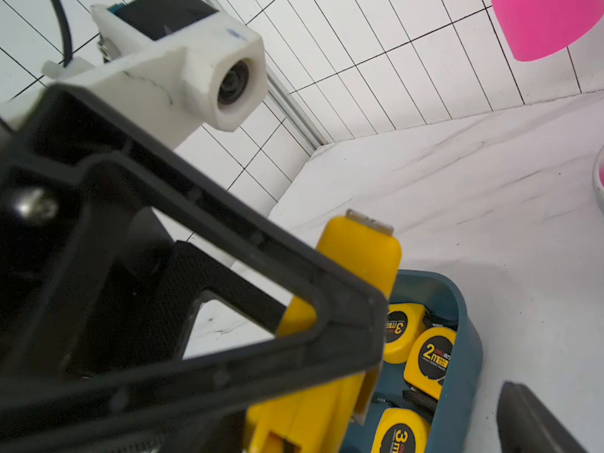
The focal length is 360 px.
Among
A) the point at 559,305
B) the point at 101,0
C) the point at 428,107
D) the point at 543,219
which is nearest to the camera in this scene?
the point at 559,305

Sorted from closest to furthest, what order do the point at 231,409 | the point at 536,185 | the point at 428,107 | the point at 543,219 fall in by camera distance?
the point at 231,409 → the point at 543,219 → the point at 536,185 → the point at 428,107

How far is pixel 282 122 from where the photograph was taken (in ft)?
2.955

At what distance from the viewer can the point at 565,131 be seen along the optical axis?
38.3 centimetres

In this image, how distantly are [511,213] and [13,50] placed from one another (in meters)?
0.779

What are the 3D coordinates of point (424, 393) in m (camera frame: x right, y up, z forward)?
(0.107, -0.134, 0.309)

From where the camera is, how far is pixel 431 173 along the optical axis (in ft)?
1.725

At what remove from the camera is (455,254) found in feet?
1.308

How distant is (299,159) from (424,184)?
0.455 metres

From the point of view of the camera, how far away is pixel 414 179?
21.42 inches

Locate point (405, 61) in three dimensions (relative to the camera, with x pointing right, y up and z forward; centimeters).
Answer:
(17.4, 26.0, 57.5)

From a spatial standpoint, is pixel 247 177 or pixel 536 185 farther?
pixel 247 177

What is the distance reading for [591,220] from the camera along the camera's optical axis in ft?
0.988

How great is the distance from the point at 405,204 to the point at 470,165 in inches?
4.24

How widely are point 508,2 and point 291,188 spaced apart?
62.8 centimetres

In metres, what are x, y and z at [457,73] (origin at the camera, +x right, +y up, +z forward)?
(0.245, 0.225, 0.524)

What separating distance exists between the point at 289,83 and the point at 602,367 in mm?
768

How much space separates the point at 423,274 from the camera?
32.6 centimetres

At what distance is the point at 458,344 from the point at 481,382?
67 millimetres

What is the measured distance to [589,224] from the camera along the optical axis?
30.1 cm

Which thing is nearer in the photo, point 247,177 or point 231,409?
point 231,409

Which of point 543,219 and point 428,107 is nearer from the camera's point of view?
point 543,219

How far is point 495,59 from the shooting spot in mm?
467
